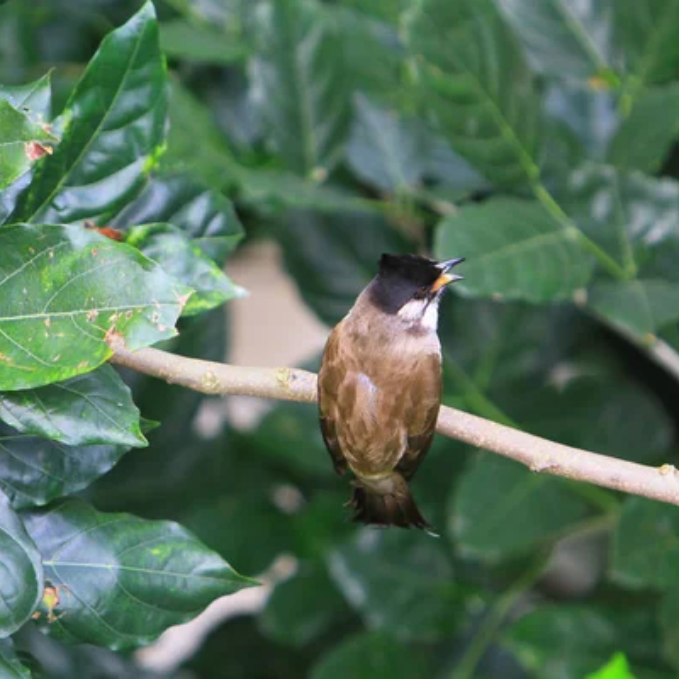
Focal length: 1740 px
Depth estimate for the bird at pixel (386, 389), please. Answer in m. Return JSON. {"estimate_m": 0.996}
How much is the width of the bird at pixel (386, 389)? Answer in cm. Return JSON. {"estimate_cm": 7.2}
